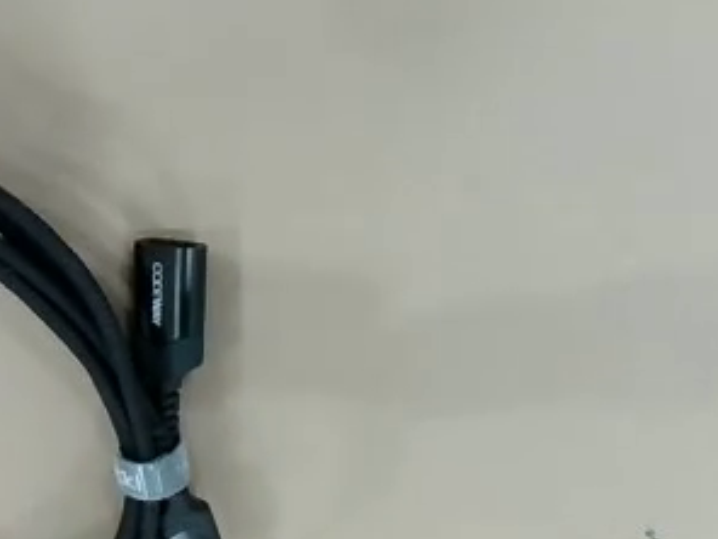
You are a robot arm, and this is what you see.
**Question:** Does the tan tabletop at [559, 115] fall at a range of less than 0.12 m from the camera?
Options: Yes | No
**Answer:** No

**Question:** How far back from the lens is the spot at pixel [343, 341]?
Options: 0.309 m | 0.219 m
**Answer:** 0.219 m

**Question:** Give me the range from the camera to the spot at pixel [406, 61].
Options: 0.114 m | 0.204 m
**Answer:** 0.204 m

**Question:** What's the length of the vector from the tan tabletop at [559, 115] to the spot at pixel [340, 401]?
Options: 0.090 m | 0.186 m | 0.386 m | 0.044 m
**Answer:** 0.090 m

**Question:** How far away from the viewer does the spot at pixel [115, 190] sit?
Options: 0.315 m | 0.205 m | 0.134 m | 0.087 m
**Answer:** 0.205 m

